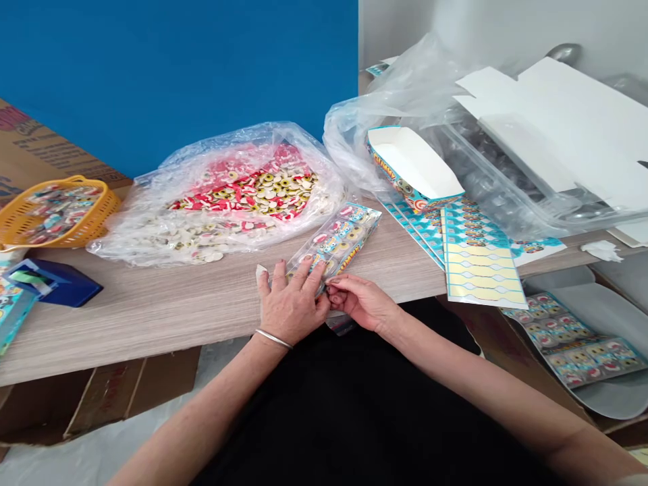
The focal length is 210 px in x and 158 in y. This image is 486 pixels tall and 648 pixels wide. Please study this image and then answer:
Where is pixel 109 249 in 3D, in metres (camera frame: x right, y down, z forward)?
(-0.432, 0.017, 0.449)

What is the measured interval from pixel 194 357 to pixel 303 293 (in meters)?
1.057

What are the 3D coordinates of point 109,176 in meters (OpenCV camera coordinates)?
(-0.587, -0.244, 0.610)

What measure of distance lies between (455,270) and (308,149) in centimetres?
43.5

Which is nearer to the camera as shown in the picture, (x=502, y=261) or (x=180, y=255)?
(x=502, y=261)

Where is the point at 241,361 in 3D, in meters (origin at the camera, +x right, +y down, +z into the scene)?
(-0.106, 0.203, 0.277)

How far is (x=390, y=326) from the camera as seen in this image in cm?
29.1

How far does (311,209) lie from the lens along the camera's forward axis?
461 millimetres

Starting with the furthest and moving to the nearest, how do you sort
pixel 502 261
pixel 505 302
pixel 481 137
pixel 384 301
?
pixel 481 137
pixel 502 261
pixel 505 302
pixel 384 301

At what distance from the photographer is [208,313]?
411 millimetres

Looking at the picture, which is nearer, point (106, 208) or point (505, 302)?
point (505, 302)

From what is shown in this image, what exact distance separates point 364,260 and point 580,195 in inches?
14.94

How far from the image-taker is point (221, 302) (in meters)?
0.421

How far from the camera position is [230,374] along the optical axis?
0.268 meters

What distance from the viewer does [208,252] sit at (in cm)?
47.0

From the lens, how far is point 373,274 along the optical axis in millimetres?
405

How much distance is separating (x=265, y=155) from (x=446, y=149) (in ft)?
1.382

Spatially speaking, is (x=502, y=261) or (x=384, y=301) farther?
(x=502, y=261)

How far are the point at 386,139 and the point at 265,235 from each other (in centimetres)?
43.1

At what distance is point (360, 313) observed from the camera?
0.330 m

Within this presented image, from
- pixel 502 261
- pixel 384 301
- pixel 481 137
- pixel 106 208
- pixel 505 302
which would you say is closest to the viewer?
pixel 384 301

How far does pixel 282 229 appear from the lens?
444 mm

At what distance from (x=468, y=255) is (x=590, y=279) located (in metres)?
0.456
